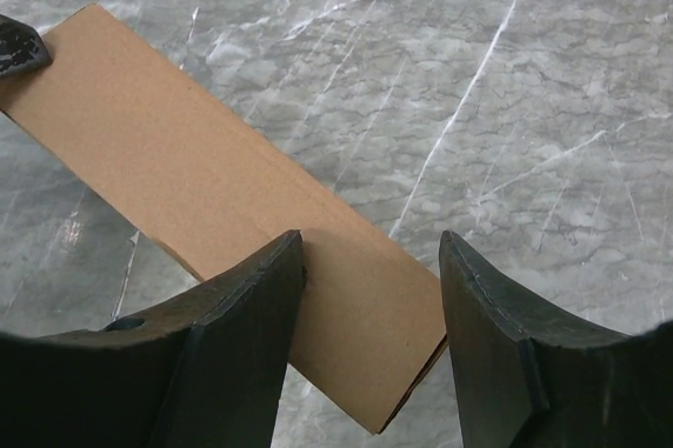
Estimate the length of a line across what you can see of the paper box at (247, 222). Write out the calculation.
True size ≈ 16.7 cm
Opposite edges: (54, 59), (424, 372)
Size in the image = √((424 − 54)² + (372 − 59)²) = 485 px
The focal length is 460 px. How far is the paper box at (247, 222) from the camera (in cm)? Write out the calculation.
Distance from the camera = focal length × true size ÷ size in the image = 460 × 16.7 ÷ 485 = 15.8 cm
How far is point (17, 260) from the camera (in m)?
0.23
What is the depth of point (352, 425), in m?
0.22
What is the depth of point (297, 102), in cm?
26.9
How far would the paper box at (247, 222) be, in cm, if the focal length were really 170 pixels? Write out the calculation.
Distance from the camera = focal length × true size ÷ size in the image = 170 × 16.7 ÷ 485 = 5.9 cm
